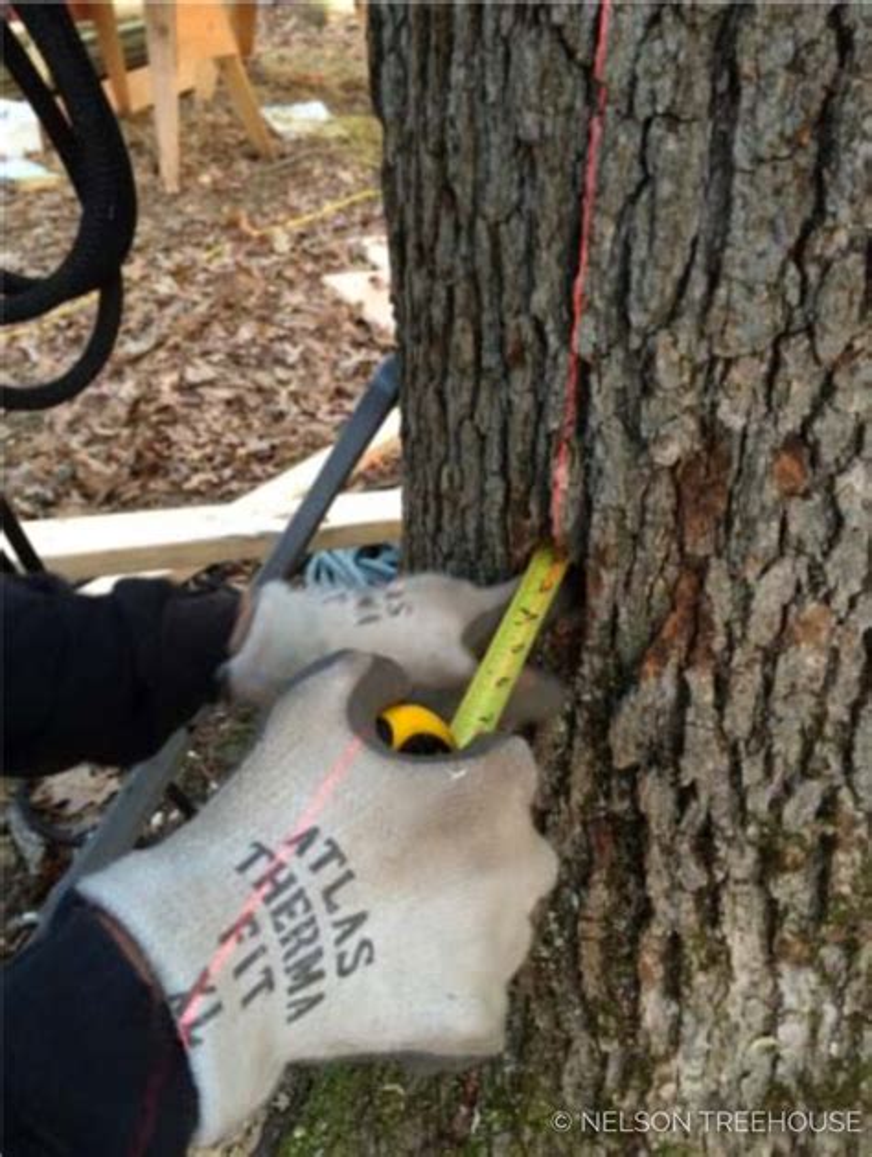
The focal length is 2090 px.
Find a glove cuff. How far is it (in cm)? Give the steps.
Position in the image: (190, 988)
Endpoints: (135, 852), (249, 1113)
Apparent size = sqrt((249 - 135)**2 + (1113 - 852)**2) = 285 px
True size ~ 9.8 cm
Depth = focal length * true size / apparent size = 2090 * 9.8 / 285 = 71.9 cm
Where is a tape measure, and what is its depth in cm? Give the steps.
Position in the image: (490, 670)
Endpoints: (416, 753), (567, 561)
Apparent size = sqrt((567 - 416)**2 + (753 - 561)**2) = 244 px
True size ~ 9.0 cm
Depth = focal length * true size / apparent size = 2090 * 9.0 / 244 = 77.1 cm
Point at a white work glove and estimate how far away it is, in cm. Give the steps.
Position in the image: (337, 898)
Endpoints: (179, 1023), (525, 747)
Apparent size = sqrt((525 - 179)**2 + (1023 - 747)**2) = 443 px
True size ~ 15.5 cm
Depth = focal length * true size / apparent size = 2090 * 15.5 / 443 = 73.1 cm
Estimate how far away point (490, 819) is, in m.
0.744
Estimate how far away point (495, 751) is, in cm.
73.9
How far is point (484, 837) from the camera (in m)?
0.746
